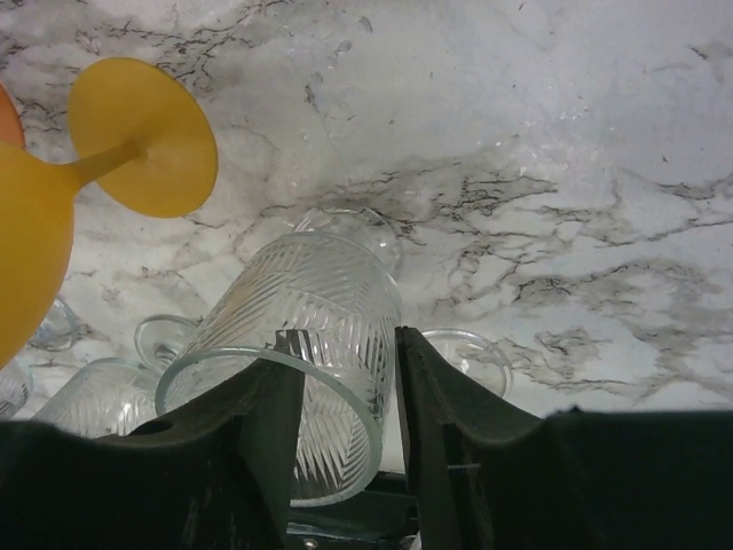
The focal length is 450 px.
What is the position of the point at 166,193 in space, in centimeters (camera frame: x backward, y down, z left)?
(-22.3, -4.3, 10.2)

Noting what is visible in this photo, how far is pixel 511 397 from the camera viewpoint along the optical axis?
25.7 cm

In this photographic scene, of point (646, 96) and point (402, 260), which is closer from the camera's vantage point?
point (646, 96)

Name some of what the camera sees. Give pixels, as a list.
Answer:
- clear cut-pattern wine glass [300, 332]

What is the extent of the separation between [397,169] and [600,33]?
90mm

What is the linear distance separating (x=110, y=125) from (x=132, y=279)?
0.09 m

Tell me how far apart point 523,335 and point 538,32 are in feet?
0.46

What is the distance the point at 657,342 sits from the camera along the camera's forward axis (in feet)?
0.73

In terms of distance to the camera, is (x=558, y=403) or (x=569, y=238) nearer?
(x=569, y=238)

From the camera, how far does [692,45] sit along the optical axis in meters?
0.16

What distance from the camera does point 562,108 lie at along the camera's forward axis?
0.17 m

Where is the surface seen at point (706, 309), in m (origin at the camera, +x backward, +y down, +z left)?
(-0.208, 0.015, -0.157)

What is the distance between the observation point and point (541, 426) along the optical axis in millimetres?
34

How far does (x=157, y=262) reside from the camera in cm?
25.0

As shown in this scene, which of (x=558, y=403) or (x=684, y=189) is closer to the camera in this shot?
(x=684, y=189)

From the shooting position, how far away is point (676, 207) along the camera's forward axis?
18.6 centimetres

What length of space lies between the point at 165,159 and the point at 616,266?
21.7 centimetres

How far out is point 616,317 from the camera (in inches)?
8.59
